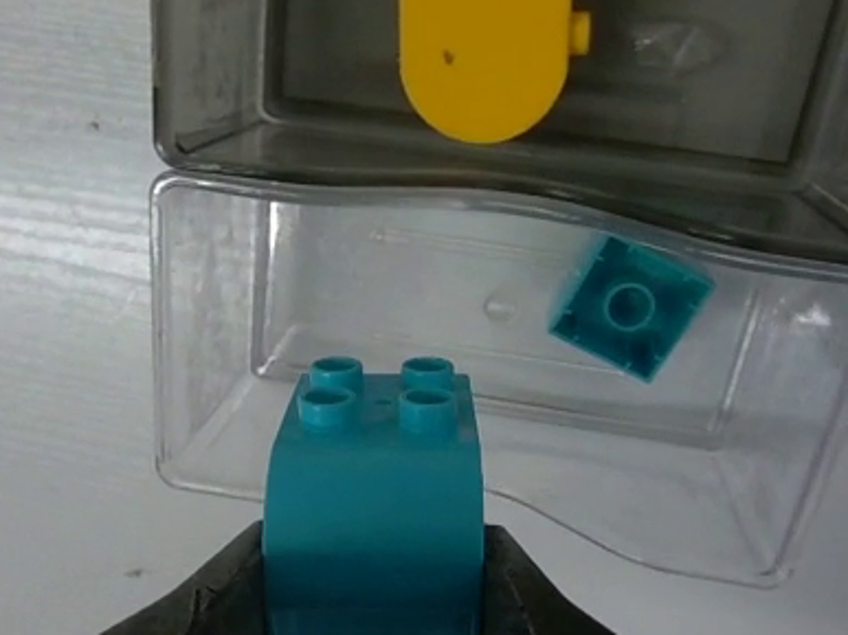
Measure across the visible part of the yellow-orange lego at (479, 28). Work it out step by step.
Actual size: about 4.3 cm
Endpoints: (398, 28), (589, 28)
Apparent size = 589 - 398 = 191 px
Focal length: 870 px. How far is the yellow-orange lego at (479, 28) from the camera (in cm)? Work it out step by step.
Distance from the camera = focal length * actual size / apparent size = 870 * 4.3 / 191 = 19.6 cm
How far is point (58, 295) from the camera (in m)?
0.27
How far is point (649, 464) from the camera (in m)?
0.27
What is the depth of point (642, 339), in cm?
23.1
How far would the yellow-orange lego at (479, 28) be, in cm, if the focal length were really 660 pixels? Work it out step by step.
Distance from the camera = focal length * actual size / apparent size = 660 * 4.3 / 191 = 14.9 cm
